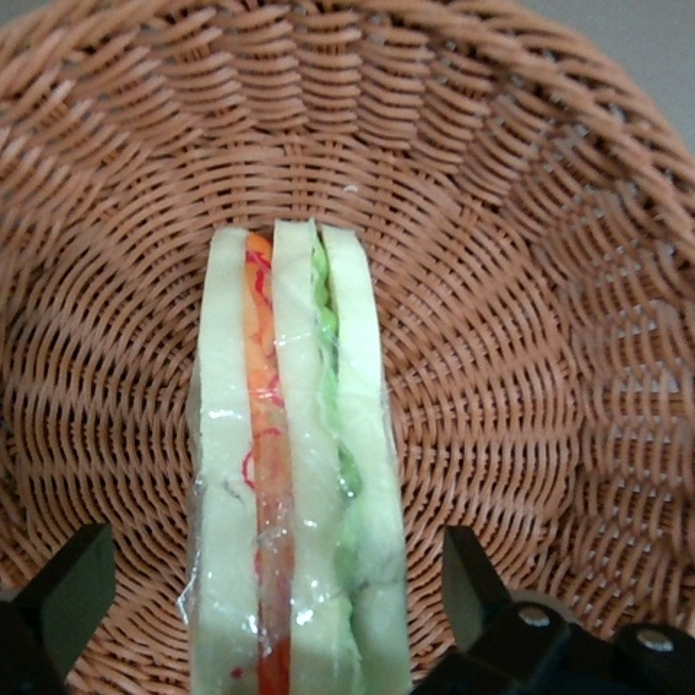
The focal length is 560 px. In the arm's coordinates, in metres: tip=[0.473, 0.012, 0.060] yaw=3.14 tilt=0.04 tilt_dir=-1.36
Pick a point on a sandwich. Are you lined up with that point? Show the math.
Sandwich: pixel (296, 592)
Spot straight below the gripper: (282, 534)
Offset right in the image ≈ 0.006 m
Offset up in the image ≈ 0.006 m (measured parallel to the ground, though from here the point appears below the landing spot)
Image right, in the arm's axes = (cos(yaw), sin(yaw)) = (cos(3.14), sin(3.14)) = (-1.000, 0.002)
Image up, in the arm's axes = (-sin(yaw), cos(yaw)) = (-0.002, -1.000)
Move = offset right · image right + offset up · image up = 0.006 · (-1.000, 0.002) + 0.006 · (-0.002, -1.000) = (-0.006, -0.006) m
Target = tip + move = (0.473, 0.012) + (-0.006, -0.006) = (0.467, 0.006) m
Distance to move = √((-0.006)² + (-0.006)²) = 0.008 m
Lined up (within 0.02 m)? 0.008 < 0.02, so yes
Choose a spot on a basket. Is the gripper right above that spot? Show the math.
Basket: pixel (582, 375)
Spot straight below the gripper: (282, 534)
Offset right in the image ≈ 0.106 m
Offset up in the image ≈ 0.038 m
Image right, in the arm's axes = (cos(yaw), sin(yaw)) = (cos(3.14), sin(3.14)) = (-1.000, 0.002)
Image up, in the arm's axes = (-sin(yaw), cos(yaw)) = (-0.002, -1.000)
Move = offset right · image right + offset up · image up = 0.106 · (-1.000, 0.002) + 0.038 · (-0.002, -1.000) = (-0.106, -0.038) m
Target = tip + move = (0.473, 0.012) + (-0.106, -0.038) = (0.367, -0.026) m
Distance to move = √((-0.106)² + (-0.038)²) = 0.113 m
Lined up (within 0.02 m)? 0.113 ≥ 0.02, so no
